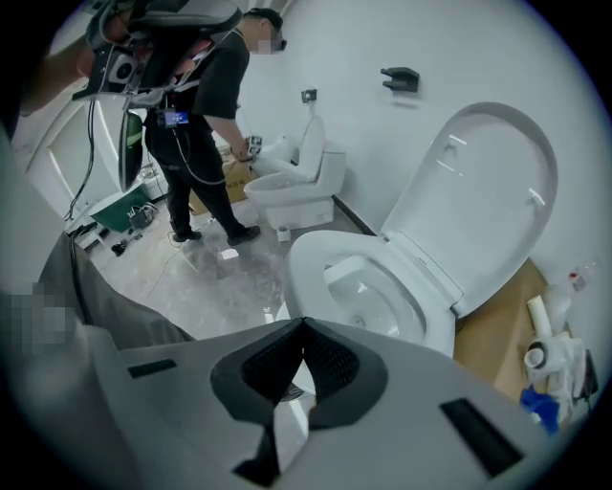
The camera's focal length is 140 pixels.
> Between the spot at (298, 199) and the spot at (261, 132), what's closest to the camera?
spot at (298, 199)
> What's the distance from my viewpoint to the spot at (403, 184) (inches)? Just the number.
26.4
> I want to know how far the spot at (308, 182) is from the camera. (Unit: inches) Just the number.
37.9
